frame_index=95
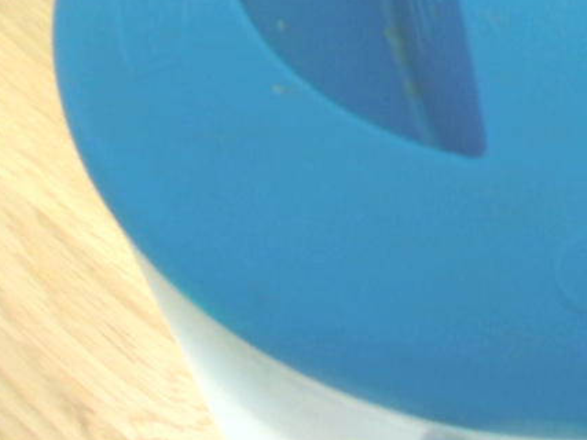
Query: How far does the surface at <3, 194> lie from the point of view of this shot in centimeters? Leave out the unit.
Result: 37.5
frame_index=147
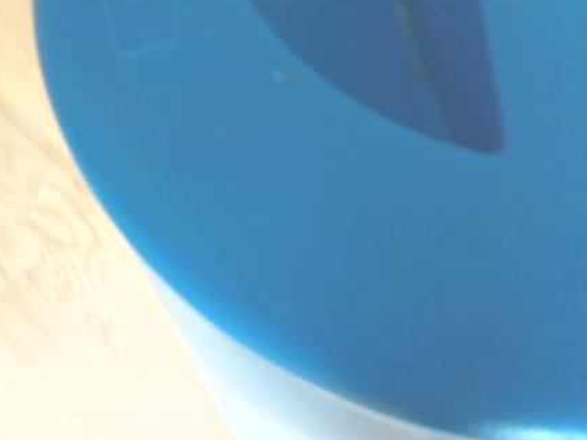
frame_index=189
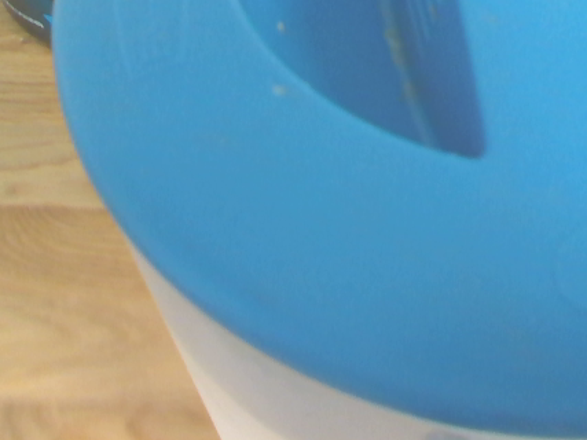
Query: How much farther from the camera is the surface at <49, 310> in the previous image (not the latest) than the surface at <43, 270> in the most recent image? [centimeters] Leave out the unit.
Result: 7.7
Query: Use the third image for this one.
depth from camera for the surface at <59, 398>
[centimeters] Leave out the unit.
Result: 38.6
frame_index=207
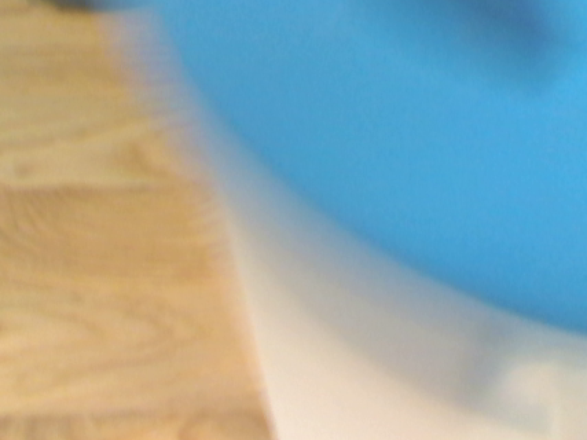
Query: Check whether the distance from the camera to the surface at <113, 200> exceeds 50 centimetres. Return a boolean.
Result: False
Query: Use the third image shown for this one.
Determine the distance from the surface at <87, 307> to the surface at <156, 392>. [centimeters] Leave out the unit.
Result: 5.5
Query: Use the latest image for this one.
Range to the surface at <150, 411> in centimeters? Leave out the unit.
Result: 31.3
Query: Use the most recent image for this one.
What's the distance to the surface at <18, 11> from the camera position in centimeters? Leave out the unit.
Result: 40.2
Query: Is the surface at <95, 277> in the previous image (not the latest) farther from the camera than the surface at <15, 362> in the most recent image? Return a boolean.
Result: True
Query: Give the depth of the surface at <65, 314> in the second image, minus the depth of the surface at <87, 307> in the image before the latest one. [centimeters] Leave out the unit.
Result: 8.7
